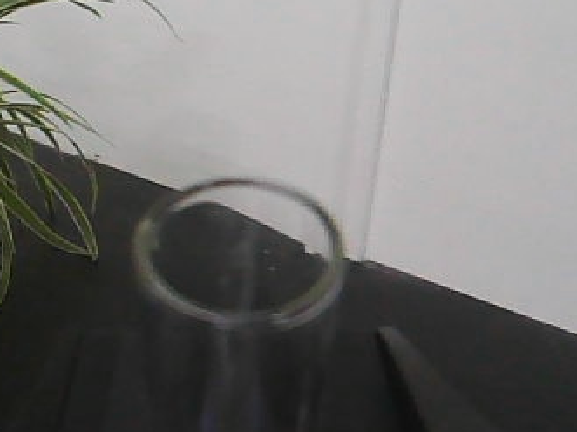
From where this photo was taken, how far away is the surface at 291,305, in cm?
around 9.2 centimeters
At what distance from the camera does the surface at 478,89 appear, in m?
around 0.845 meters
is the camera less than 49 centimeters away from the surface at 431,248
no
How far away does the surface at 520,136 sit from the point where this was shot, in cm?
around 83.9 centimeters
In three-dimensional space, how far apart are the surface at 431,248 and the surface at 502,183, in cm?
around 10.8 centimeters
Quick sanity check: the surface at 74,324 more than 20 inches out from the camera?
yes
